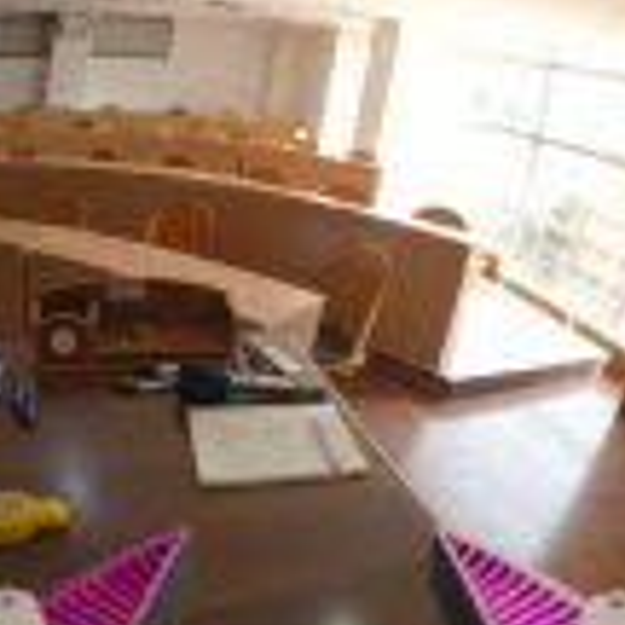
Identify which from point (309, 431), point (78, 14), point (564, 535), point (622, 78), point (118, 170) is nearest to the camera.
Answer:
point (309, 431)

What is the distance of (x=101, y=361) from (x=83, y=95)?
674.2 centimetres

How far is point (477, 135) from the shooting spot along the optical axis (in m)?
5.337

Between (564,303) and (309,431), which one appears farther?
(564,303)

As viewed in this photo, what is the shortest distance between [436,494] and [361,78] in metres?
5.929

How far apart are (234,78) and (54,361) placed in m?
7.027

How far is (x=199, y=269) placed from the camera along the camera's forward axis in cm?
206.6

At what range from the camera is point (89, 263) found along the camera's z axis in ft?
6.222

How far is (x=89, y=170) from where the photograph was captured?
3.108 metres

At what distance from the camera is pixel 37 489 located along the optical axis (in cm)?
58.8

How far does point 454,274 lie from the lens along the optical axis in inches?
109.34

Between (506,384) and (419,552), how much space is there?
291.4cm

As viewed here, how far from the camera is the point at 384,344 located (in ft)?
10.412

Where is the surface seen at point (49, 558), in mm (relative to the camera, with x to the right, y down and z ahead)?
(-314, 285, 487)

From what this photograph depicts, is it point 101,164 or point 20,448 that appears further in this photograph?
point 101,164

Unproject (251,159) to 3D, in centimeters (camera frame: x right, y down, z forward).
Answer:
(-50.4, -128.2, 407.2)

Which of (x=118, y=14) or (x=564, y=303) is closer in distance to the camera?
(x=564, y=303)

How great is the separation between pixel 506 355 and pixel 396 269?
3.849 ft

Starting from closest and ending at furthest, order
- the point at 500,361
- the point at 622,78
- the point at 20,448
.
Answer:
1. the point at 20,448
2. the point at 500,361
3. the point at 622,78

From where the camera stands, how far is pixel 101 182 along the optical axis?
3.141m

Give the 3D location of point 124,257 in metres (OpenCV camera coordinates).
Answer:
(-0.789, -0.239, 2.025)

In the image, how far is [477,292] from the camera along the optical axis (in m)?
4.795

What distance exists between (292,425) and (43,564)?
46.2cm
